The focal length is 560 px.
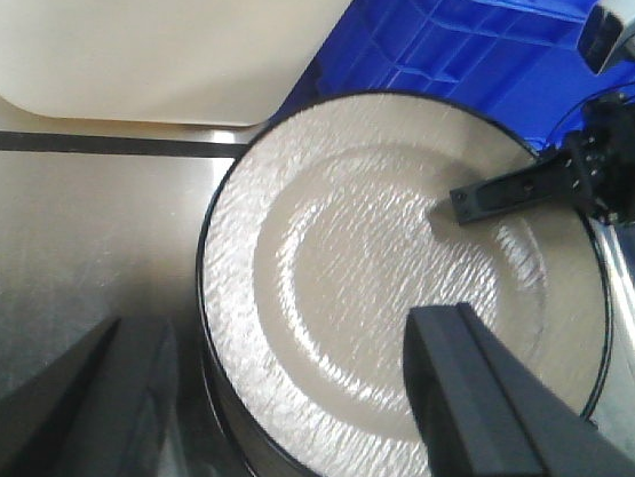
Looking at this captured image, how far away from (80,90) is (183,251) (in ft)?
0.401

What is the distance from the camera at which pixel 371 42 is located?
439 millimetres

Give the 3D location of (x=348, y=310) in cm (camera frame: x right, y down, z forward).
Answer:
(1.7, 3.9, 31.1)

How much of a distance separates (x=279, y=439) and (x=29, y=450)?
20.4cm

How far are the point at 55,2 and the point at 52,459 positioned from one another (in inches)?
10.86

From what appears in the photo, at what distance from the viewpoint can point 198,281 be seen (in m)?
0.275

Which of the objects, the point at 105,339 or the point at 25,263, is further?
the point at 25,263

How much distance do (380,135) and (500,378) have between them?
0.846 feet

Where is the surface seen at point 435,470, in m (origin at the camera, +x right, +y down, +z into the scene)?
(0.019, 0.038, 0.097)

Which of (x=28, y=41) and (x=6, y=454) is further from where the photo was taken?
(x=28, y=41)

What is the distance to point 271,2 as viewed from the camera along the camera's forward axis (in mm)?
330

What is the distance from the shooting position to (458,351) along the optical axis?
0.098 m

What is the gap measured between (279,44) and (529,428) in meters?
0.330

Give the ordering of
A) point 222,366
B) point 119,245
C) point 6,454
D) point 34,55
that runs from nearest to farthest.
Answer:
point 6,454
point 222,366
point 34,55
point 119,245

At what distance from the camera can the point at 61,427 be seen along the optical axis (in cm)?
7.9

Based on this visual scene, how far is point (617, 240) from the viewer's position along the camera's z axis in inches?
22.85

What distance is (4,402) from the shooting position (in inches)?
3.20

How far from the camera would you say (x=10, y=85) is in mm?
332

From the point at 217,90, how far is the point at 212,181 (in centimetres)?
6.7

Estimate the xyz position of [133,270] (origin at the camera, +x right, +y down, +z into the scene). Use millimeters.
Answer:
(-118, 21, 357)

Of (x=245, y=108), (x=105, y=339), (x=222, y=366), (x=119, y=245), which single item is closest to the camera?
(x=105, y=339)

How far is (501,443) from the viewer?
0.261ft

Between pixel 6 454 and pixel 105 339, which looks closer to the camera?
pixel 6 454
